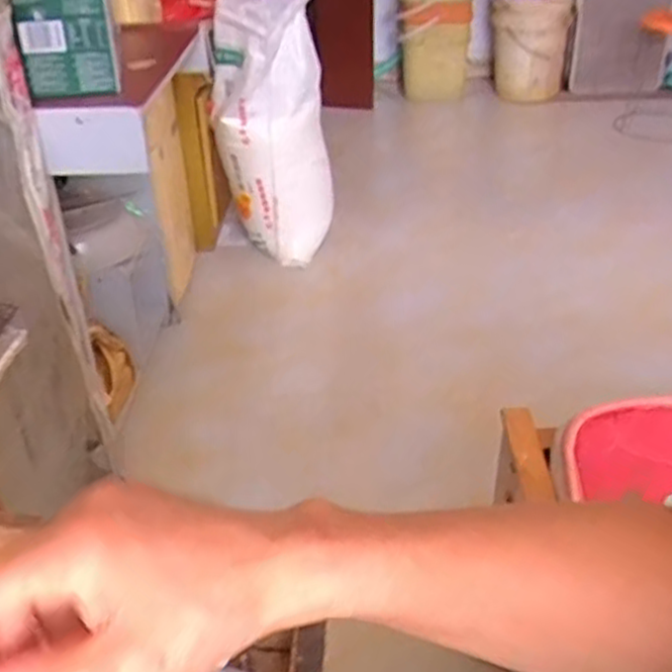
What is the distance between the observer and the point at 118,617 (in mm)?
278

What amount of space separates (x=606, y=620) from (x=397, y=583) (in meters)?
0.096

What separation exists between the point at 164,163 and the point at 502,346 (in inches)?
36.08

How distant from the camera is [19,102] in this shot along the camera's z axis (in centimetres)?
94.7

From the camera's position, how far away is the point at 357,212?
2.008 meters

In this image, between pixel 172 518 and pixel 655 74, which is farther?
pixel 655 74

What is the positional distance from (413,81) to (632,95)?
737mm

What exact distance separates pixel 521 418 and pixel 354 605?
0.687 meters

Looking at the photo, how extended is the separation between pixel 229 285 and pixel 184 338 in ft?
0.633

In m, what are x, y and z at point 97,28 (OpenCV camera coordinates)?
(-0.330, -0.424, 1.018)

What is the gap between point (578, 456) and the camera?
871 mm

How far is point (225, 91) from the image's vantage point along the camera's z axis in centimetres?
175.0

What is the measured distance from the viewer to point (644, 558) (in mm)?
331

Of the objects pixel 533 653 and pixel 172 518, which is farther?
pixel 533 653

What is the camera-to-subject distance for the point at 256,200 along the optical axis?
190.4 cm

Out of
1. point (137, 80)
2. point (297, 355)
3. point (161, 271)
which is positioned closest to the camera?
point (137, 80)

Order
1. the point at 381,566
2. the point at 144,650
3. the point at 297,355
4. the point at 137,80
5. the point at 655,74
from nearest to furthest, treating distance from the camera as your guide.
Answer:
1. the point at 144,650
2. the point at 381,566
3. the point at 137,80
4. the point at 297,355
5. the point at 655,74

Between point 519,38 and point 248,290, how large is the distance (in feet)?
4.175

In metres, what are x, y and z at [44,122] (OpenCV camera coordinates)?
(-0.399, -0.292, 1.019)

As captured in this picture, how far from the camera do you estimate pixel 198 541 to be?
30.0 centimetres

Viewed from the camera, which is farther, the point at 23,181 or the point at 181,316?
the point at 181,316

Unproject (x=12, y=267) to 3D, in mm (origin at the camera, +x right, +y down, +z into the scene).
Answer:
(-402, -86, 940)

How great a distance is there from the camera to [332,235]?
1.992 metres
